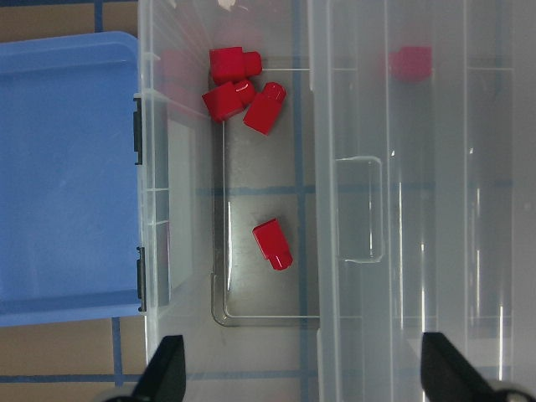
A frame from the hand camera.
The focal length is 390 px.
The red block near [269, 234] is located 28 centimeters from the end effector's fingertips.
